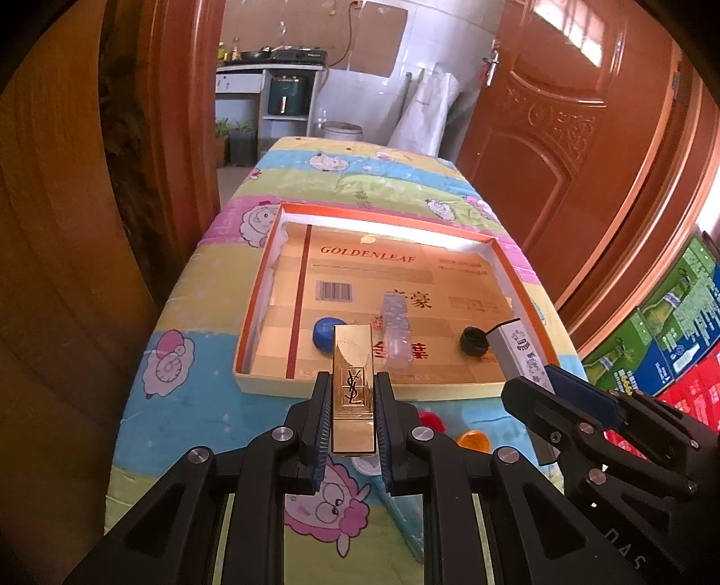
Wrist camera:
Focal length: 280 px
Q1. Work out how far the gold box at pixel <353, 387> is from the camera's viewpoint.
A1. 4.6 inches

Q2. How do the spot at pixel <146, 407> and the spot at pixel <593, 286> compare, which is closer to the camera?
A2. The spot at pixel <146, 407>

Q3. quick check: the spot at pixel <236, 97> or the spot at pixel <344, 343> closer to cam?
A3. The spot at pixel <344, 343>

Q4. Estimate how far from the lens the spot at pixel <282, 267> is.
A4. 11.3 inches

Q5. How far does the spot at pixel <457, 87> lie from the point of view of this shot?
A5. 44.6 inches

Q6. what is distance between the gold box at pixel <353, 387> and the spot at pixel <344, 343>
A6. 0.8 inches

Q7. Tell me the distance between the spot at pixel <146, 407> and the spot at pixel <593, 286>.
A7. 34.8 inches

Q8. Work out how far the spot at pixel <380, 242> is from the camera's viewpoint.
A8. 13.7 inches

